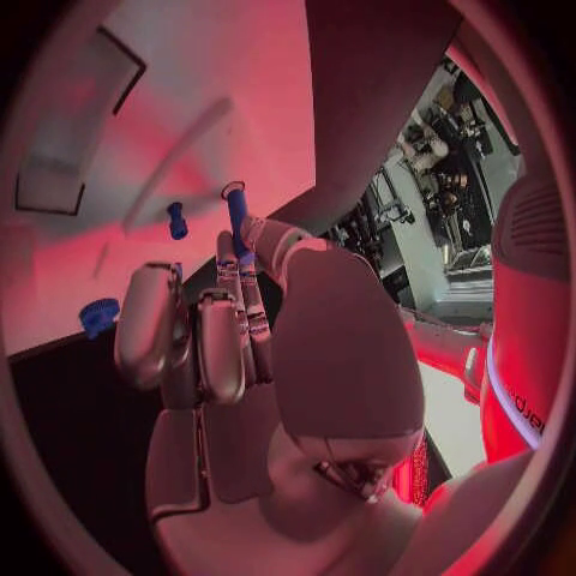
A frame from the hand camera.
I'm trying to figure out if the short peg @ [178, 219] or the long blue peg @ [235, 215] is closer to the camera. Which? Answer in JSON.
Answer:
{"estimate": "short peg"}
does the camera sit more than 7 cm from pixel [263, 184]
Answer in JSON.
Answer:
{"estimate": true}
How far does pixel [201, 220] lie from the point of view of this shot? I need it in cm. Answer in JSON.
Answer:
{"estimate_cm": 14.1}
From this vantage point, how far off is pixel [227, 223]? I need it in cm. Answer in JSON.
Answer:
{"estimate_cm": 17.8}
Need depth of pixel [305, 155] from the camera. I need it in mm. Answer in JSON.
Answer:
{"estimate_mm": 143}
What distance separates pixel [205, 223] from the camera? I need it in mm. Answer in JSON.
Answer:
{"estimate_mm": 151}
